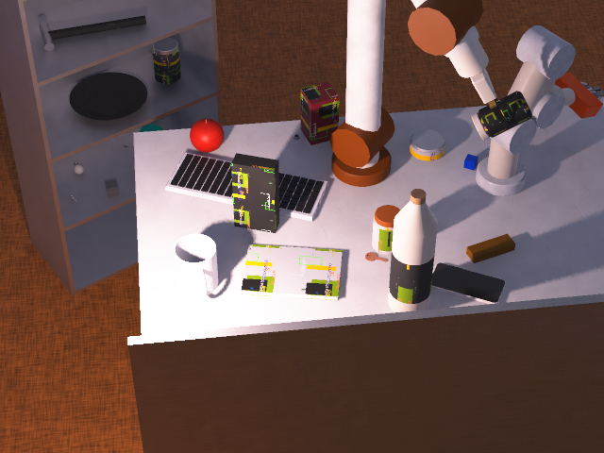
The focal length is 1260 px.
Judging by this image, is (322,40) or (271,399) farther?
(322,40)

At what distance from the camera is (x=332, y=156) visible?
297.2cm

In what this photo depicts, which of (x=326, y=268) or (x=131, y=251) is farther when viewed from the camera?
(x=131, y=251)

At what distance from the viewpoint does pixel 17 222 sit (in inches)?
166.01

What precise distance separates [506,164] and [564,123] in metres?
0.318

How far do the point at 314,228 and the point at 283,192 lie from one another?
0.128m

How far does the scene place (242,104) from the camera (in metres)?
4.676

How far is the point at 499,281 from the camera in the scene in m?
2.712

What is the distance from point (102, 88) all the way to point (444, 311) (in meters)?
1.823

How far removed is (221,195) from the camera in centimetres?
289.9

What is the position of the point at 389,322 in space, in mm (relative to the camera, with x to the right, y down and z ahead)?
(161, 177, 2318)

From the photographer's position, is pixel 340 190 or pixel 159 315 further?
pixel 340 190

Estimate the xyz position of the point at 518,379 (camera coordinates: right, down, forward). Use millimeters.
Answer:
(428, 303, 2485)

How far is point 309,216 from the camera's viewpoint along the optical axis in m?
2.850

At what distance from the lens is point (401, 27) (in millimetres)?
5031

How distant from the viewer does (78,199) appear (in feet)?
12.714

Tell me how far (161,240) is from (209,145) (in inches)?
11.70

